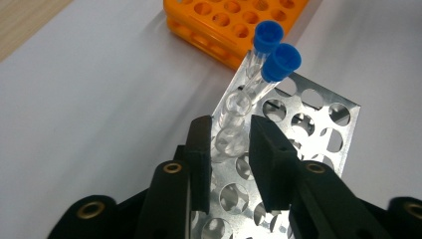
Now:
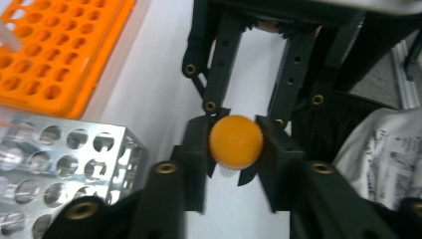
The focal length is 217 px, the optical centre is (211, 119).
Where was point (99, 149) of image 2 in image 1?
[332, 120]
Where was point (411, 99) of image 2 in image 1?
out of view
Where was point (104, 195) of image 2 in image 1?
[340, 172]
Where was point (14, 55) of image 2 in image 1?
out of view
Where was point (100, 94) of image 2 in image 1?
hidden
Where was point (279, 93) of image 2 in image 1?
moved
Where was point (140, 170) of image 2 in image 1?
hidden
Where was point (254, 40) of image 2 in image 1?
out of view
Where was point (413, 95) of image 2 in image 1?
out of view
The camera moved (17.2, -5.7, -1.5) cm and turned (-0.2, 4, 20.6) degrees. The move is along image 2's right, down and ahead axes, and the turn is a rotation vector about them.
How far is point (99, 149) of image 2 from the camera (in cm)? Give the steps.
In image 1: (332, 120)
Lens distortion: small
Corrected for the turn = (332, 120) rotated by (0.2, -4, -20.6) degrees = (306, 81)
Shift in x = 306 − 99 = 207 px
Pixels from centre = 306 − 211 = 95 px
Depth = (focal length × move right − pixels from centre × move ahead) / shift = (217 × 17.2 − 95 × (-1.5)) / 207 = (3732.4 − (-142.5)) / 207 = 3874.9 / 207 = 18.7 cm
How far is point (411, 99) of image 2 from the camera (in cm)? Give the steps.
In image 1: out of view, so can't triangulate
Estimated depth ≈ 102.5 cm
